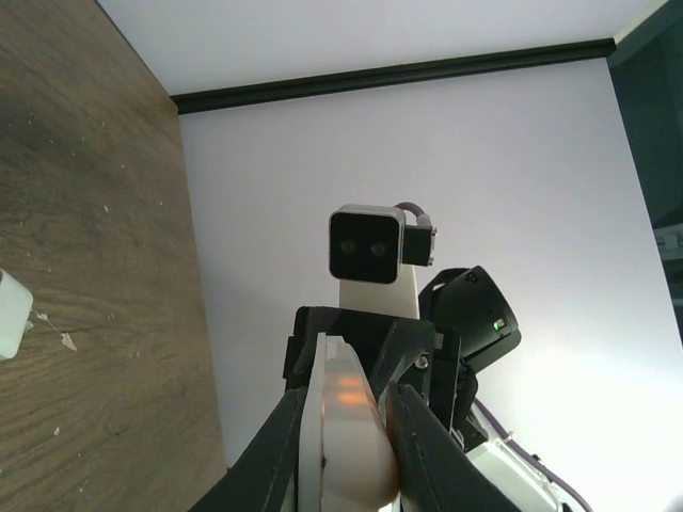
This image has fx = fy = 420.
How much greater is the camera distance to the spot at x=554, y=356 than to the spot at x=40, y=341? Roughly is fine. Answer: 0.52 meters.
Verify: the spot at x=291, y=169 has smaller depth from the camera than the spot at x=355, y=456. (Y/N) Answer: N.
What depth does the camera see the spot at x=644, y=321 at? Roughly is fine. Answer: 0.86 meters.
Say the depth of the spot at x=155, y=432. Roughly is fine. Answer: 0.48 meters.
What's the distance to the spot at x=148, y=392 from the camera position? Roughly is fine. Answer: 0.48 meters.
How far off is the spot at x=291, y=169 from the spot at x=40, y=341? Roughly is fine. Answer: 0.60 meters.
